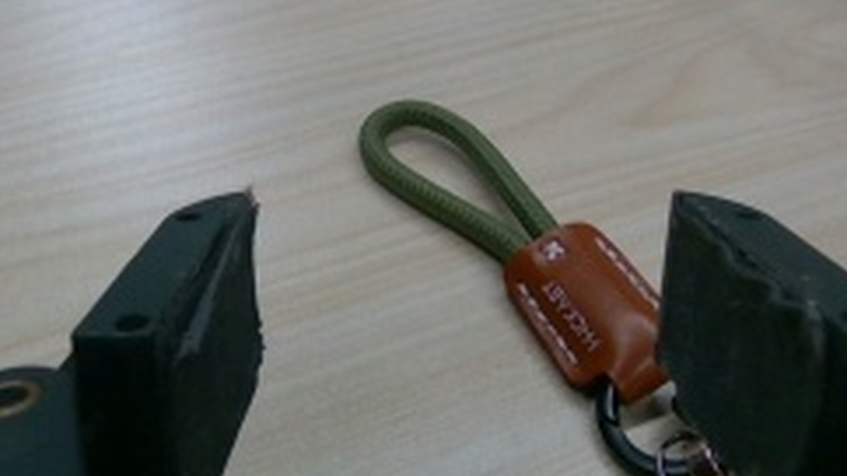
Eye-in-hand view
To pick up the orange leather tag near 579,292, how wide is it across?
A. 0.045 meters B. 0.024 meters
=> B
